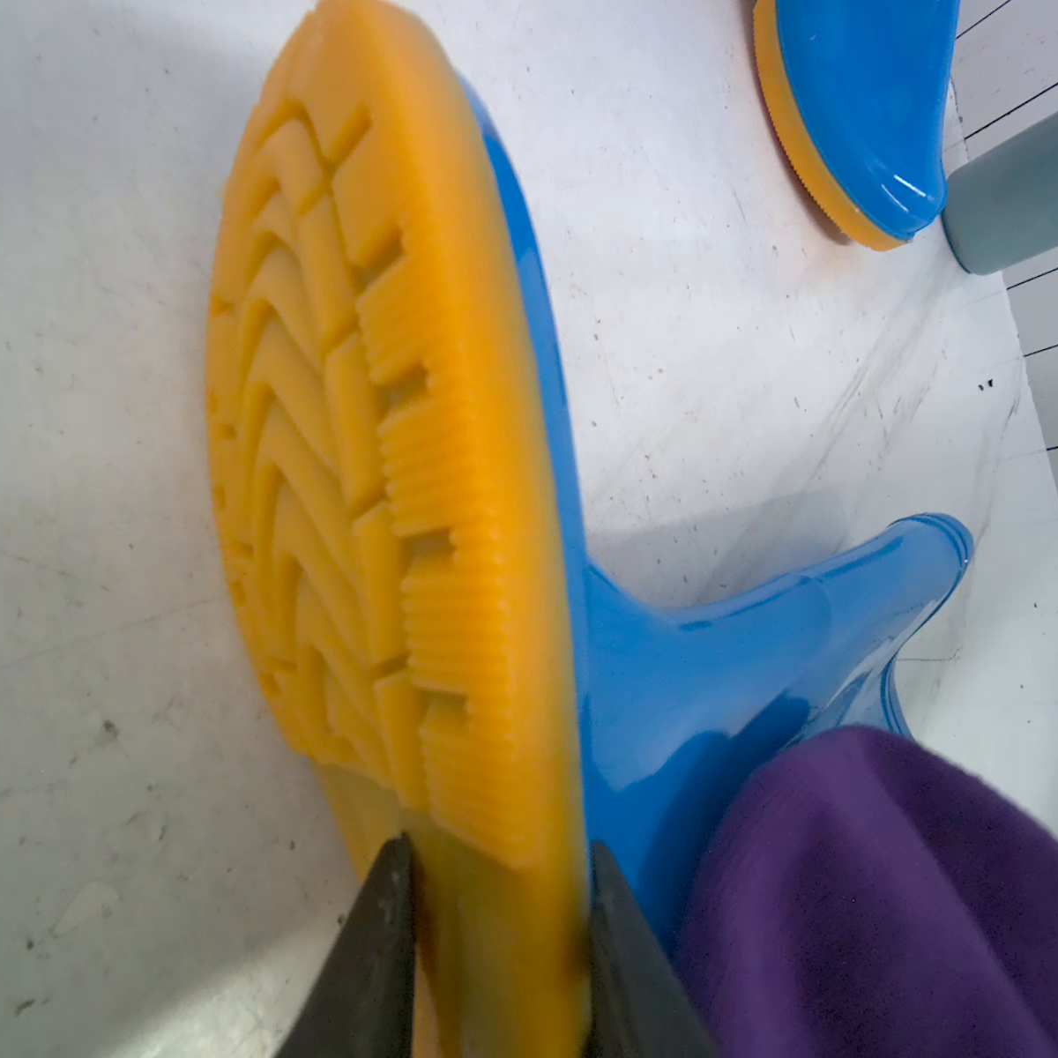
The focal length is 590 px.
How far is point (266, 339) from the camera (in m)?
0.091
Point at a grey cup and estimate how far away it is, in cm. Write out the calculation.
Position in the image: (1028, 196)
Edge pixels: (1001, 143), (1050, 249)
Apparent size = √((1050 − 1001)² + (249 − 143)²) = 117 px
True size ≈ 7.3 cm
Distance from the camera = focal length × true size / apparent size = 590 × 7.3 / 117 = 36.8 cm
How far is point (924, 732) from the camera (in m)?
0.284
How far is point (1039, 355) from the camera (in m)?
0.533
